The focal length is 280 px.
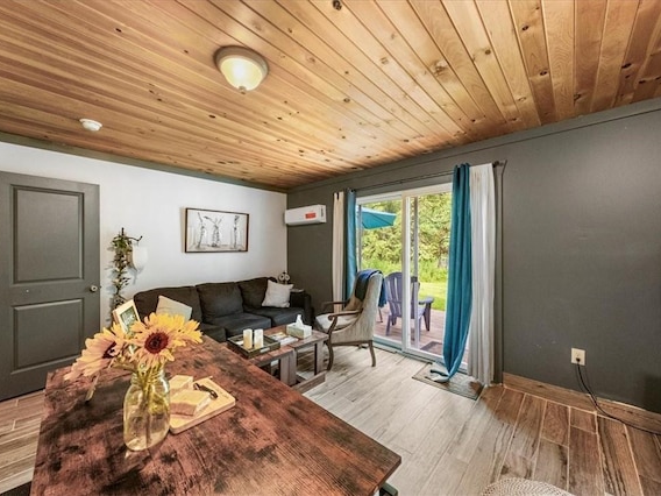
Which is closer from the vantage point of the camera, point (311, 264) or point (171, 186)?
point (171, 186)

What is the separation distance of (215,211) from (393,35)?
327 cm

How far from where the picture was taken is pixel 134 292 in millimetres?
3244

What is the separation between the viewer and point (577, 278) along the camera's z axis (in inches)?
91.4

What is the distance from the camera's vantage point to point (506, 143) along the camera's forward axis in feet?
8.63

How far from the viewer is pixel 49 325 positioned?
256 centimetres

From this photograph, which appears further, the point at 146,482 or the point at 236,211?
the point at 236,211

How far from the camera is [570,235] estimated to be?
2.34m

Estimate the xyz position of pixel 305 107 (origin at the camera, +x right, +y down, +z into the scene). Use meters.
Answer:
(-0.18, -1.01, 2.03)

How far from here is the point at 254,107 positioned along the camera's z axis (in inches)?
79.6

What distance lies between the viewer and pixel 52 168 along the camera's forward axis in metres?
2.71

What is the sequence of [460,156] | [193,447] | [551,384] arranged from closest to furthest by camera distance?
[193,447]
[551,384]
[460,156]

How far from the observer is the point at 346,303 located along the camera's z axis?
3.60 metres

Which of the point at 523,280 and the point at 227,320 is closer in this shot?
the point at 523,280

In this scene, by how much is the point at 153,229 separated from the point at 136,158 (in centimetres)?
83

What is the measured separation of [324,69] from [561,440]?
2.83 meters

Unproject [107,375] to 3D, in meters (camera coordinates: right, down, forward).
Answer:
(-1.01, 0.58, 1.26)

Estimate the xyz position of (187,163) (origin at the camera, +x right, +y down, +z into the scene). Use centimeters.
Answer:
(-174, -103, 339)

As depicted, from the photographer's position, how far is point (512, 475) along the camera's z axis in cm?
165

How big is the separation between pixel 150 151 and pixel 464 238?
133 inches

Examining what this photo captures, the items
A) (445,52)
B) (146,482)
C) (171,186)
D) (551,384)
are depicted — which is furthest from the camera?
(171,186)

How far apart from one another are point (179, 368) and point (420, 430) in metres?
1.72

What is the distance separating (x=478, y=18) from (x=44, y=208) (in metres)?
3.58
